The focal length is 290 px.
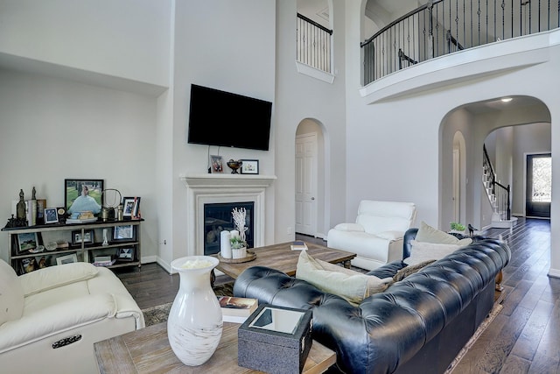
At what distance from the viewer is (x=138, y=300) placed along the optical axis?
2.97m

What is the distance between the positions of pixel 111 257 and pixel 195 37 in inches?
127

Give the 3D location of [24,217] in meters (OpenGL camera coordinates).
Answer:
(-2.96, -0.36, -3.31)

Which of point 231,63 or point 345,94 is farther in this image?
point 345,94

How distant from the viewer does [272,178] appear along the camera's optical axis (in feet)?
14.7

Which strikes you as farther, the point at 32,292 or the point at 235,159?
the point at 235,159

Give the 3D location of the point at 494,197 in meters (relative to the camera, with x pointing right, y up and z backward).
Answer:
(5.90, -0.29, -7.84)

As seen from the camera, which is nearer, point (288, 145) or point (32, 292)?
point (32, 292)

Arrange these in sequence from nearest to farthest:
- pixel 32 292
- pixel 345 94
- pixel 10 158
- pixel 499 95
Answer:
pixel 32 292 < pixel 10 158 < pixel 499 95 < pixel 345 94

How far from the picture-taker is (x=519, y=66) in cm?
385

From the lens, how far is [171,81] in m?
3.80

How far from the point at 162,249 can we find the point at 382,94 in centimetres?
460

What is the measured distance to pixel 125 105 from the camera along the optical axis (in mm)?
4148

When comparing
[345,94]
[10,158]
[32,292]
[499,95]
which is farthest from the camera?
[345,94]

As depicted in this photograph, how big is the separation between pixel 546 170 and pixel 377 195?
7995 millimetres

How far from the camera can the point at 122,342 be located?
3.61 feet

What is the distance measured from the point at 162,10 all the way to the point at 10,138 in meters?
2.44

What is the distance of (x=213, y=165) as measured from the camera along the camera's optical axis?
4.09 m

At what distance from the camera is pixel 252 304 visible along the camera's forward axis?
1.26 meters

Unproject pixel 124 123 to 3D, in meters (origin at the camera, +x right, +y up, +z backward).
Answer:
(-2.26, 0.93, -4.15)

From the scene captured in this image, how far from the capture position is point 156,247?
437 centimetres

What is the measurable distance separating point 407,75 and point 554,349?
4104 millimetres

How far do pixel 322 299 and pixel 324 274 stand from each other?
0.73 ft
